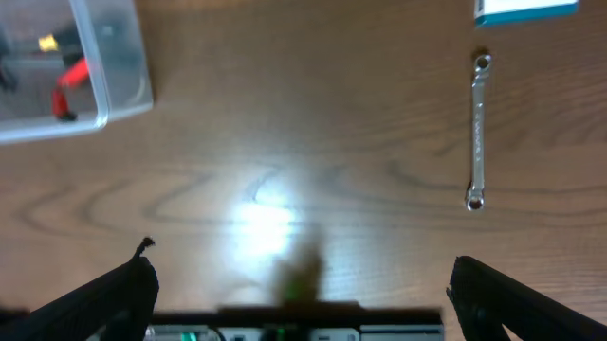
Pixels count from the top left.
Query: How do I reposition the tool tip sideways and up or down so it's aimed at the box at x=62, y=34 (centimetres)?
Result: left 27.6, up 6.7
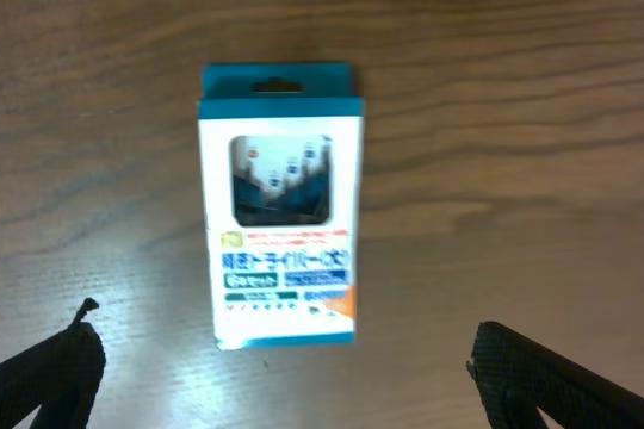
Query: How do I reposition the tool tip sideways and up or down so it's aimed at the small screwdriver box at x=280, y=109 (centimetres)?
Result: left 0.2, up 4.0
